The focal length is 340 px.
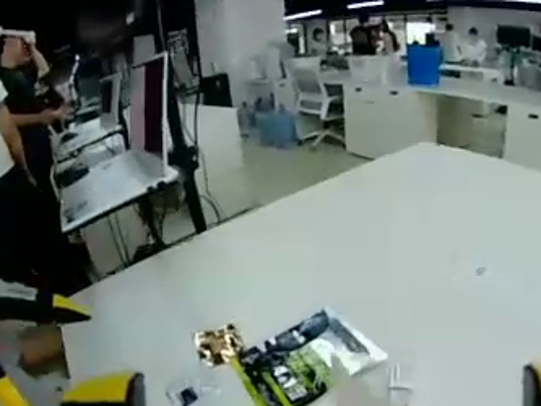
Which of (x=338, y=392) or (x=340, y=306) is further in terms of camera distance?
(x=340, y=306)

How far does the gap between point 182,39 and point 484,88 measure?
14.422 ft

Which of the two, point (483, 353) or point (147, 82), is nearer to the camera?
point (483, 353)

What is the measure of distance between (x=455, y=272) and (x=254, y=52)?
14.711ft

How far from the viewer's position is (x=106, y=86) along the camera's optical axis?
5.031 feet

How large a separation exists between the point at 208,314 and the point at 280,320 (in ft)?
0.372

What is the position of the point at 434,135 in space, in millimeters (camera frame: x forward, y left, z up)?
(2661, -1395, 605)

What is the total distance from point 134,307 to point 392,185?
636 mm

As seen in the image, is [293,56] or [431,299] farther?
[293,56]

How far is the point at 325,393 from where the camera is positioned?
0.331 meters

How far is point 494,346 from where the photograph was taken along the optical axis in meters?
0.323

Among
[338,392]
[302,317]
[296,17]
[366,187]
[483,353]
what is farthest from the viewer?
[296,17]

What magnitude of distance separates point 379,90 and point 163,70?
2412 mm

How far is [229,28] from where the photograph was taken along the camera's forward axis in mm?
4143

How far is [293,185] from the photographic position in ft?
8.904

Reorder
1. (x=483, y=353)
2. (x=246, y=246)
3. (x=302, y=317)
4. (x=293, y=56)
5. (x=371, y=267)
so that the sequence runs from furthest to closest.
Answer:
(x=293, y=56)
(x=246, y=246)
(x=371, y=267)
(x=302, y=317)
(x=483, y=353)

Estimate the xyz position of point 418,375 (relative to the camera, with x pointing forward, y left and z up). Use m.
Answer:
(0.322, -0.160, -0.197)

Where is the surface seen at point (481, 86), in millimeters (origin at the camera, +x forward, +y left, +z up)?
(2425, -1783, 1055)

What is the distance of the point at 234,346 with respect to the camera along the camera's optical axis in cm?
42.0

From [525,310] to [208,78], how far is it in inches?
185.75

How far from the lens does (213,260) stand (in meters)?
0.618

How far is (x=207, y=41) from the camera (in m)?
4.595

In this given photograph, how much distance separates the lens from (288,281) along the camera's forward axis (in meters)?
0.526
